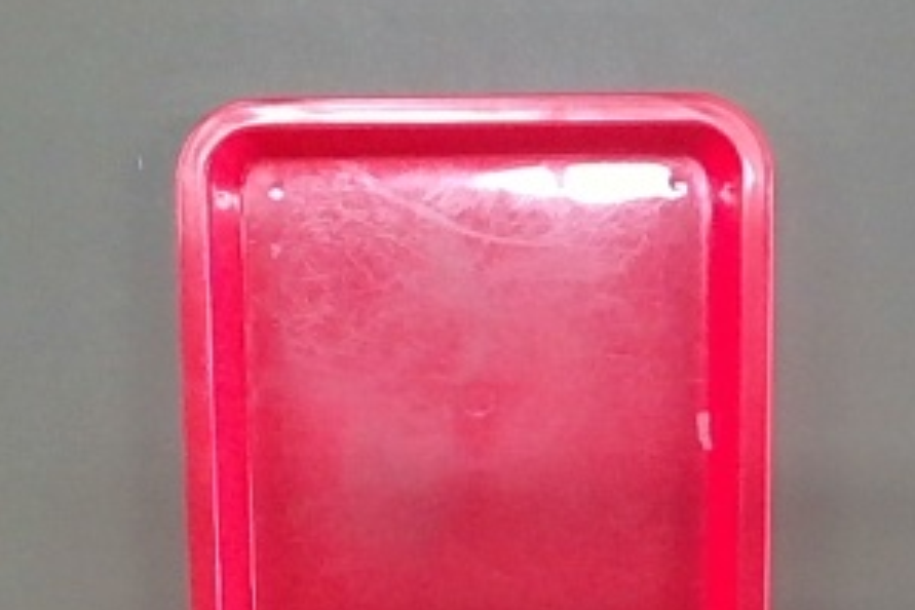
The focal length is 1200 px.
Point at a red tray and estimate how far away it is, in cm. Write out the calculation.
Location: (479, 318)
Opposite edges: (189, 457), (768, 457)
Size in the image = 768 - 189 = 579 px
Actual size ~ 26.4 cm
Distance = focal length * actual size / size in the image = 1200 * 26.4 / 579 = 54.7 cm
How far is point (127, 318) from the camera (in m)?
0.57
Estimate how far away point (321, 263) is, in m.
0.56
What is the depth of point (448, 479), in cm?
57.0
